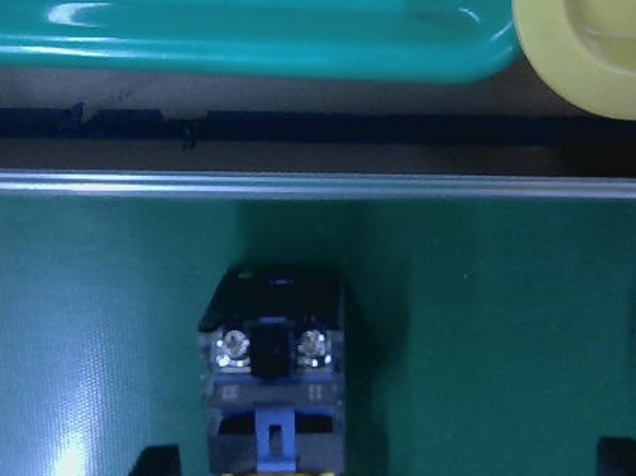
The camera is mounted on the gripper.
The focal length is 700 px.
Operator: Judging from the image, how far is pixel column 316, row 263 from pixel column 66, row 272?
(a) 122 millimetres (b) 77 millimetres
Robot: b
Operator: Distance from pixel column 131, row 92 to pixel column 483, row 110?
(a) 115 millimetres (b) 65 millimetres
Robot: a
Operator: What's the range from the camera to pixel column 316, row 263?
(a) 219 millimetres (b) 308 millimetres
Robot: a
Operator: Say the depth of pixel column 66, row 272.
(a) 217 millimetres (b) 101 millimetres
Robot: a
Operator: depth of pixel column 36, row 153
(a) 348 millimetres (b) 223 millimetres
Robot: b
Operator: How far from the camera would you say pixel column 483, row 110 is?
(a) 226 millimetres (b) 36 millimetres (c) 66 millimetres (d) 122 millimetres
Robot: a
Operator: Which is farther away in this picture, pixel column 131, row 92 or pixel column 588, row 92?
(a) pixel column 588, row 92 (b) pixel column 131, row 92
Robot: b
Operator: What depth does the camera see pixel column 441, row 337 at?
(a) 216 millimetres (b) 397 millimetres
Robot: a
